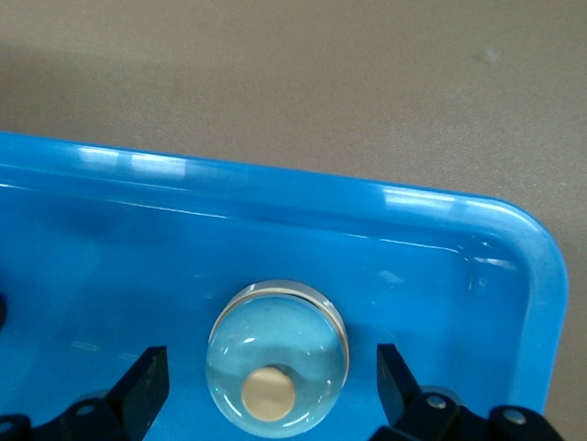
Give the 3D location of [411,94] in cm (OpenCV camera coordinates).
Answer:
(5.1, -5.6, 15.5)

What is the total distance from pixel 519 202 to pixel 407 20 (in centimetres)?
9.4

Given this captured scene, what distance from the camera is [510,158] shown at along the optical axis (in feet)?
0.507

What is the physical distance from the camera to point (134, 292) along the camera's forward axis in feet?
0.565

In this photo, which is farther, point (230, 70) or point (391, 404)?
point (230, 70)

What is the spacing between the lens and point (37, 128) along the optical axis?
6.71 inches

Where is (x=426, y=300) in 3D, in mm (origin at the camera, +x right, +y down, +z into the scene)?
(59, 36, 161)

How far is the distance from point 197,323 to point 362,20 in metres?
0.158

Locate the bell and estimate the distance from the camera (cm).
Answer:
[277, 356], 13.5 cm

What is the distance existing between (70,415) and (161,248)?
0.080m

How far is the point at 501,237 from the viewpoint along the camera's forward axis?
0.422 feet

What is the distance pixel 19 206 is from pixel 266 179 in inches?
5.15

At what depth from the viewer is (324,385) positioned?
0.455 feet

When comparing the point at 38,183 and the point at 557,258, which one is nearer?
the point at 557,258

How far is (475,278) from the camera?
0.510 feet

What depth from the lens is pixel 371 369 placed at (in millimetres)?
167

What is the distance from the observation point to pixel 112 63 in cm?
16.4
